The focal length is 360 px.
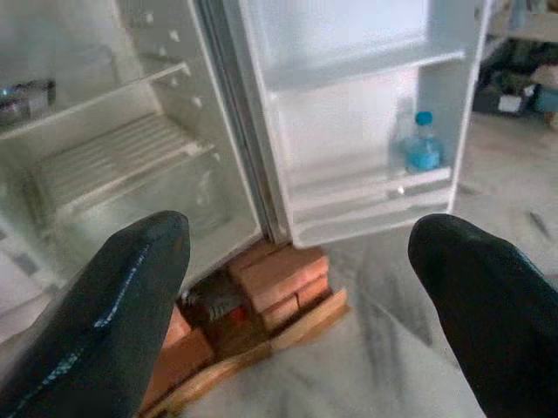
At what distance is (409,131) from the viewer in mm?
690

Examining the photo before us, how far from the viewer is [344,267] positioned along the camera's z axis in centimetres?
105.8

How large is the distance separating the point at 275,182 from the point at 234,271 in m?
0.301

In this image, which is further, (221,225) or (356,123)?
(221,225)

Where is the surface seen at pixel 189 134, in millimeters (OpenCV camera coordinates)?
(-201, -160, 764)

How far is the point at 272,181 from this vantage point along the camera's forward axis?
0.676m

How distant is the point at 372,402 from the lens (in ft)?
2.585

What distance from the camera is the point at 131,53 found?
79.9cm

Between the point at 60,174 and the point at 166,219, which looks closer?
the point at 166,219

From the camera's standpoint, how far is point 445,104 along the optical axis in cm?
62.9

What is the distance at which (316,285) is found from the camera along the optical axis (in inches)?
35.21

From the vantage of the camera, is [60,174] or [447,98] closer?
[447,98]

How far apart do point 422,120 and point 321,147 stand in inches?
7.55

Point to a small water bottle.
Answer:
(423, 144)

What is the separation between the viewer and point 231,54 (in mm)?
559

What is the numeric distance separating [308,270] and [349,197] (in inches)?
9.66

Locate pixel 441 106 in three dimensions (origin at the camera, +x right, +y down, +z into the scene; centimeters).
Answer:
(28.3, -18.4, 63.7)

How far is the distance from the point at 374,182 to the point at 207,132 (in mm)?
361
